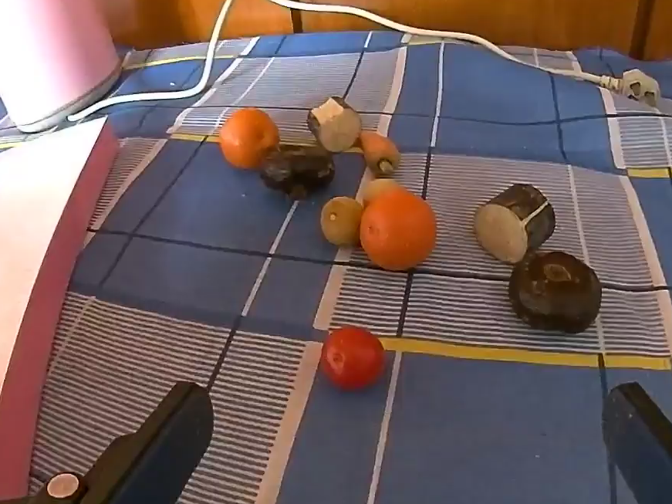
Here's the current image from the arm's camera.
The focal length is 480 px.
Prompt: Suppose an object were set at the exact midpoint of the dark round fruit @ 554,290 and the red tomato @ 352,358. Would it show up right of the dark round fruit @ 554,290 in the image?
Response: No.

Prompt: In the camera image, is it false that the dark round fruit @ 554,290 isn't on the yellowish fruit @ 342,221's right?
Response: Yes.

